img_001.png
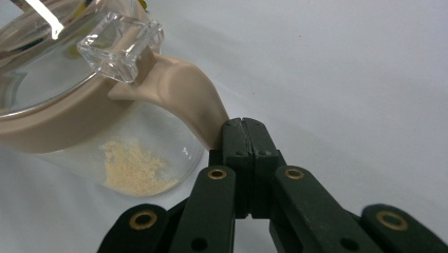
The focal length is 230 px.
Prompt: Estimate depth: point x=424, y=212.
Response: Around 11.1 cm

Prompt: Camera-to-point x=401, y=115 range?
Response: Around 13.7 cm

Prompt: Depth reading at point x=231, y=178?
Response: Around 6.6 cm

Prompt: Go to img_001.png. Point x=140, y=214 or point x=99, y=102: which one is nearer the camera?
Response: Point x=140, y=214

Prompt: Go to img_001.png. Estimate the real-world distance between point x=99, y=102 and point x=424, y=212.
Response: Around 15.1 cm

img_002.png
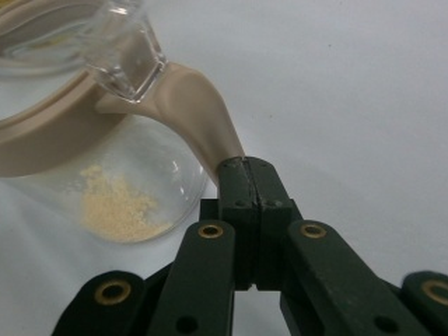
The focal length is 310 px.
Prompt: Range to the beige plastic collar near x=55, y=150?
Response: Around 8.6 cm

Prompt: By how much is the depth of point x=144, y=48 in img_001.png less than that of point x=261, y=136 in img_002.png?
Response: 10.4 cm

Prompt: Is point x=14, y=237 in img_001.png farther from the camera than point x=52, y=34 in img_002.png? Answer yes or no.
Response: Yes

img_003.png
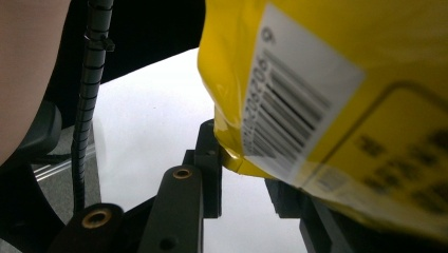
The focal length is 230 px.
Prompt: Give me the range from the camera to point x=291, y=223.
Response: Around 19.0 cm

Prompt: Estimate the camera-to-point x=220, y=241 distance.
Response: Around 19.0 cm

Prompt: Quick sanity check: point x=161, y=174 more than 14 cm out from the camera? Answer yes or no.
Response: Yes

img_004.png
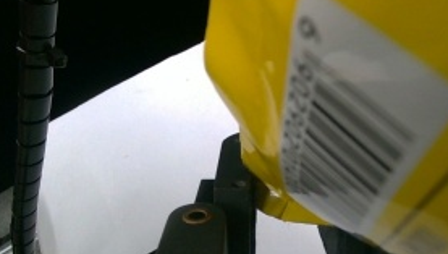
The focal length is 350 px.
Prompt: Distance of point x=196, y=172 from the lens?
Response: Around 27.4 cm

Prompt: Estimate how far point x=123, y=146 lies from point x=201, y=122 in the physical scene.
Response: Around 7.2 cm

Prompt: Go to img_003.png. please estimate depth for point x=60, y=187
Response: Around 104.5 cm

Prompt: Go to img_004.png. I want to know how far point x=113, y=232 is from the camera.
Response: Around 25.8 cm

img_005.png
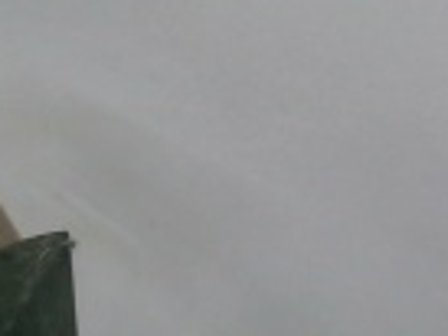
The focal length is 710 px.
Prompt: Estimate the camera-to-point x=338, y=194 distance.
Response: Around 22.0 cm

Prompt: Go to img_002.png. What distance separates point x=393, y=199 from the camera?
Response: Around 13.9 cm

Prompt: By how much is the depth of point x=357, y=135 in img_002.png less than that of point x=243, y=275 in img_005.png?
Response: 4.1 cm

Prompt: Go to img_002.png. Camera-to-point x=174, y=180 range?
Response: Around 17.3 cm

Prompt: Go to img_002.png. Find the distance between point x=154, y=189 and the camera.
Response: Around 17.2 cm

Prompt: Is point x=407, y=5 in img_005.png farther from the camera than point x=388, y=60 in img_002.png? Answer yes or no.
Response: Yes

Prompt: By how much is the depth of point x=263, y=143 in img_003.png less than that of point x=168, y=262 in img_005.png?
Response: 14.4 cm

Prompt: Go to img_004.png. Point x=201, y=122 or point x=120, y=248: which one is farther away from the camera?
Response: Point x=201, y=122

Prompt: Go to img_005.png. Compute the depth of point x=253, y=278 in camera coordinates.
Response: Around 20.0 cm

